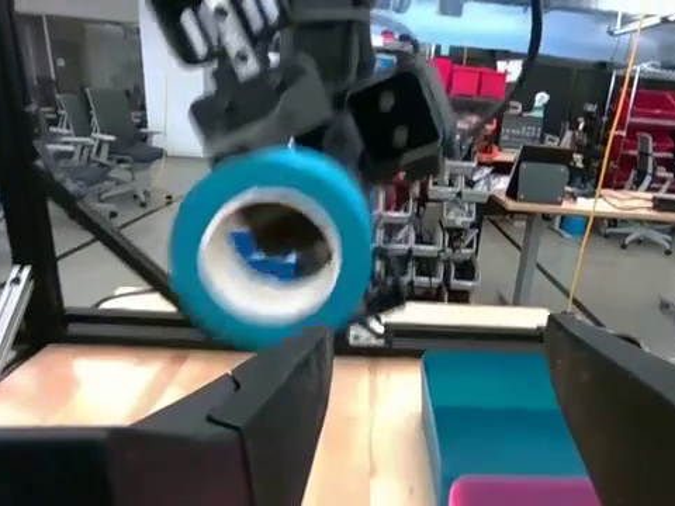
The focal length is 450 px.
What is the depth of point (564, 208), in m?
2.146
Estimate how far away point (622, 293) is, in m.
3.266
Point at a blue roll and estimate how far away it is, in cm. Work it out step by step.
Position in the image: (253, 311)
Edge pixels: (172, 271), (368, 222)
Size in the image = √((368 - 172)² + (271 - 222)²) = 202 px
True size ≈ 6.3 cm
Depth = focal length · true size / size in the image = 450 · 6.3 / 202 = 14.0 cm
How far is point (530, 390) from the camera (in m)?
0.534
